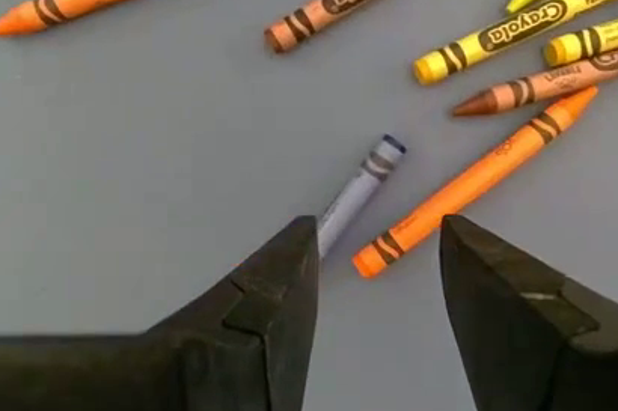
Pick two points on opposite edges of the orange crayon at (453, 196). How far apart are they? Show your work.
Actual size ≈ 9.3 cm
Opposite edges: (358, 270), (596, 88)
Size in the image = √((596 - 358)² + (270 - 88)²) = 300 px
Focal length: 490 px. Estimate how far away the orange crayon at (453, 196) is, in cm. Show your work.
Depth = focal length · actual size / size in the image = 490 · 9.3 / 300 = 15.2 cm
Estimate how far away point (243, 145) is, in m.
0.15
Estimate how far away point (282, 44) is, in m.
0.15
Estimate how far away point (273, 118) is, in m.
0.15
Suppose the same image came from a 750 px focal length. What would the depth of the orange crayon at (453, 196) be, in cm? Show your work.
Depth = focal length · actual size / size in the image = 750 · 9.3 / 300 = 23.3 cm
